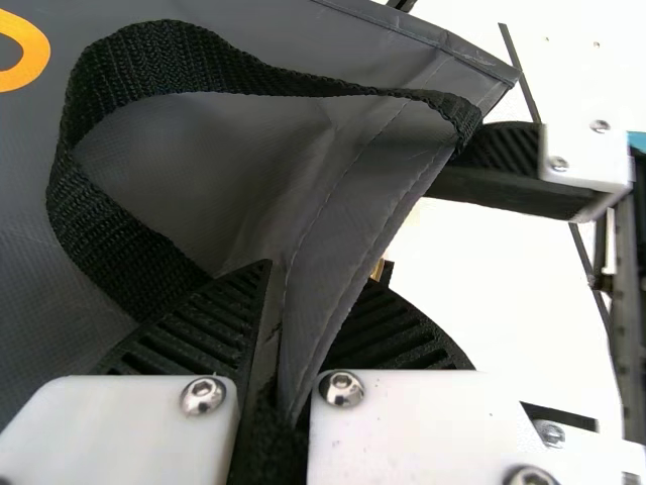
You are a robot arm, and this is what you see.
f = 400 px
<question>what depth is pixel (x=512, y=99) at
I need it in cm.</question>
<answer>About 50.4 cm.</answer>
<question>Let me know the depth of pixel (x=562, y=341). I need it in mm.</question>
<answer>About 444 mm.</answer>
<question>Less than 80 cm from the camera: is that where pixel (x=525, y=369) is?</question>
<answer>Yes.</answer>
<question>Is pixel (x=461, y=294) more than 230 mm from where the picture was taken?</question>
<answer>Yes.</answer>
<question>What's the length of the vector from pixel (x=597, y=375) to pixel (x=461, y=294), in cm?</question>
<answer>About 21.9 cm.</answer>
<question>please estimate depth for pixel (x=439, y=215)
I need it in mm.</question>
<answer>About 405 mm.</answer>
